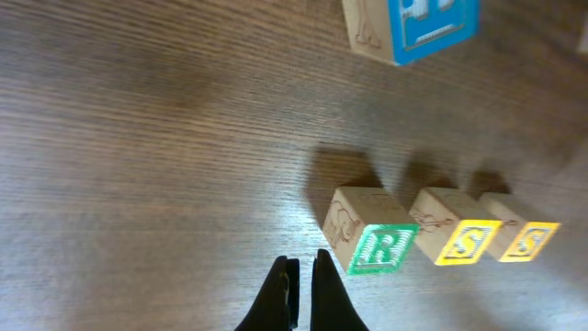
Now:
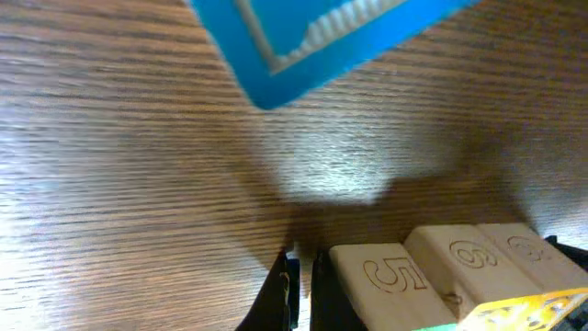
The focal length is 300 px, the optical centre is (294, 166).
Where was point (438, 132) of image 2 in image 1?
[440, 121]
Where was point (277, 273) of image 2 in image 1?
on the gripper
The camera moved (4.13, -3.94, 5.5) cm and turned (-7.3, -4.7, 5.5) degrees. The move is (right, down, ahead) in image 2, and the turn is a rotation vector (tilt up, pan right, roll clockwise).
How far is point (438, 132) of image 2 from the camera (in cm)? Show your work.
Same point in image 1: (440, 121)
Lens distortion: small
Without the rotation = (440, 121) rotated by (7.3, 4.7, -5.5) degrees = (470, 62)
Disparity in y = 62 - 132 = -70 px
Pixels from centre = 62 - 166 = -104 px
Depth = (focal length · move down - pixels from centre · move ahead) / disparity = (300 · (-3.94) - (-104) · 5.5) / (-70) = (-1182 - (-572)) / (-70) = -610 / (-70) = 8.7 cm
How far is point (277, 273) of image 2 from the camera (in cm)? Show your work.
Same point in image 1: it moves with the camera, so can't triangulate
Depth ≈ 8.0 cm
